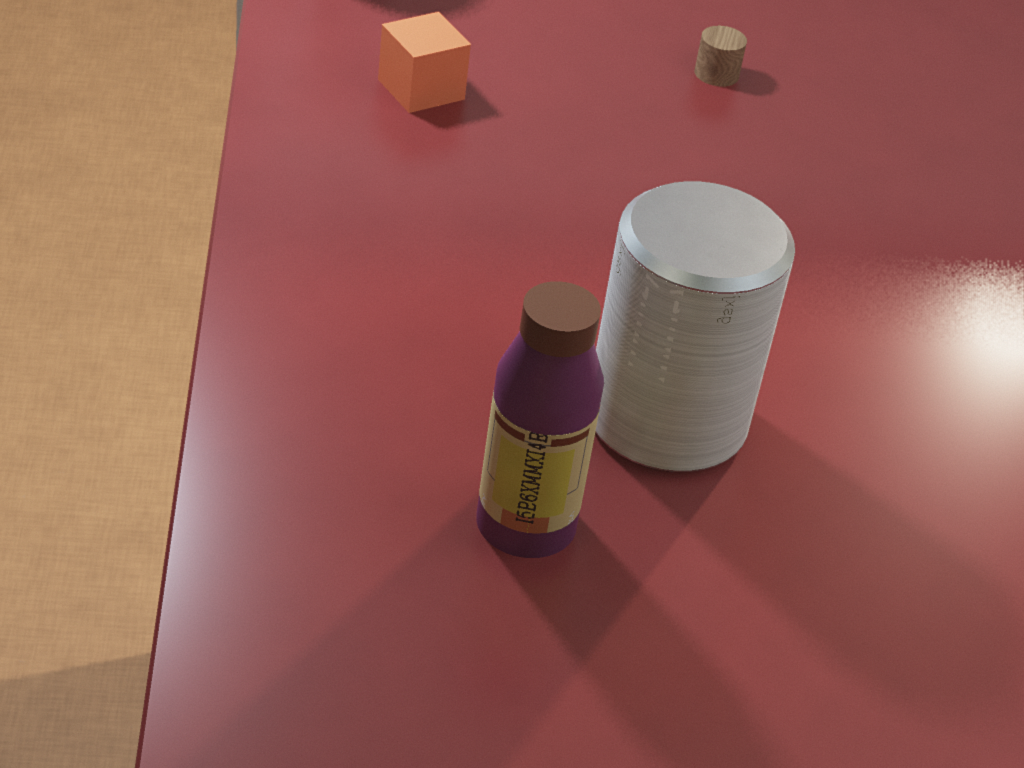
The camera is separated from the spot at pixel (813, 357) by ninety-two centimetres.
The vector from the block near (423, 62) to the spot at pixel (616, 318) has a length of twenty-seven centimetres.
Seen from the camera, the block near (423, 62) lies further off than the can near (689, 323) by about twenty-three centimetres.
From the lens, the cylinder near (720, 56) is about one hundred seven centimetres away.
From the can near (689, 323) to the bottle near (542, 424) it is eight centimetres.
